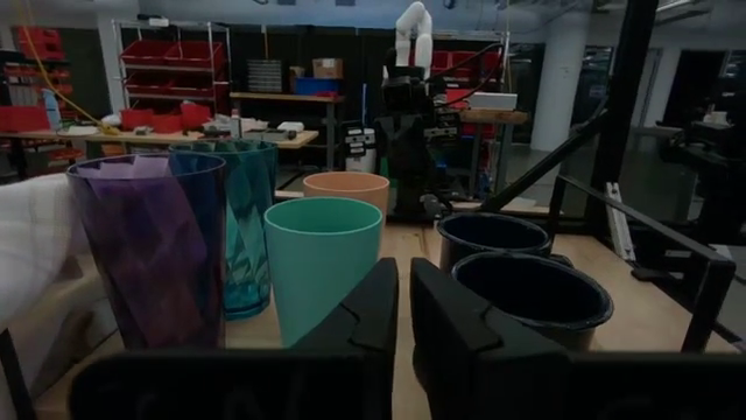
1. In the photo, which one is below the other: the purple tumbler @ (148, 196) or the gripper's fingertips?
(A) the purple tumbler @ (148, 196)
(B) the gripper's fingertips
(B) the gripper's fingertips
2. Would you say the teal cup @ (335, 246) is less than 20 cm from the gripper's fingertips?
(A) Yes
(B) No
(A) Yes
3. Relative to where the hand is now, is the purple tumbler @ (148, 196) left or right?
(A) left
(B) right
(A) left
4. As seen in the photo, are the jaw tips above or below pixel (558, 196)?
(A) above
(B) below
(B) below
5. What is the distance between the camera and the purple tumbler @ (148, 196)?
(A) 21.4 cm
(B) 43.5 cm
(A) 21.4 cm
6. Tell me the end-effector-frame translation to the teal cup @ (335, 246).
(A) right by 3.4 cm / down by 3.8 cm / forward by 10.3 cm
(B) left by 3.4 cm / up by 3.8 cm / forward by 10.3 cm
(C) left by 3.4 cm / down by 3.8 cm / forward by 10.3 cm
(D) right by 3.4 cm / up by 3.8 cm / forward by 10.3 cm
(C) left by 3.4 cm / down by 3.8 cm / forward by 10.3 cm
